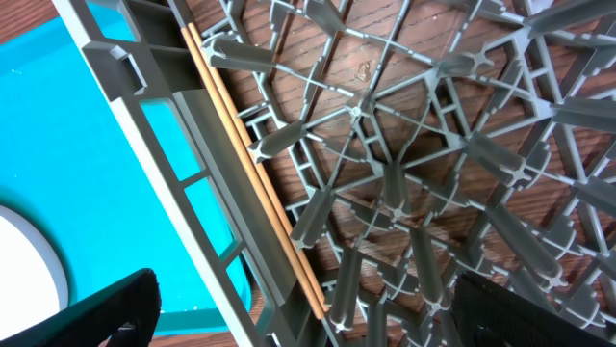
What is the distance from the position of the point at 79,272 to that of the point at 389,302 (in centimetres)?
33.6

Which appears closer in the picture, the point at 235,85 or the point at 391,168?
the point at 391,168

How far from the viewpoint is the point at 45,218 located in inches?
13.24

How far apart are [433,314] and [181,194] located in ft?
0.682

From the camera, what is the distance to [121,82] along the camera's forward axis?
0.165m

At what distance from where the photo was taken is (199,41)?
0.693ft

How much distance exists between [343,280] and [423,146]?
0.106 metres

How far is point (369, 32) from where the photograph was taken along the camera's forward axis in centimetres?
20.9

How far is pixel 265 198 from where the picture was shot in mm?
230

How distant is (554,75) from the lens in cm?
18.1

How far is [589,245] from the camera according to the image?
206 mm

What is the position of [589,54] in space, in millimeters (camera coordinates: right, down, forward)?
(162, -67, 176)

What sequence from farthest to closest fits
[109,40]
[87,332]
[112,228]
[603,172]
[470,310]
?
[112,228] → [603,172] → [109,40] → [470,310] → [87,332]

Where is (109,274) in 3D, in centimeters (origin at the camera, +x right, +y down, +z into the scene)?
(-21.3, 11.0, 33.6)

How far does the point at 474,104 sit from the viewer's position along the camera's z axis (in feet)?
0.662

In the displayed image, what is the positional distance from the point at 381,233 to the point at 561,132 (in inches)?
5.26

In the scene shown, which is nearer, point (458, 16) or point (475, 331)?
point (475, 331)

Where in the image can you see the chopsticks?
(252,164)
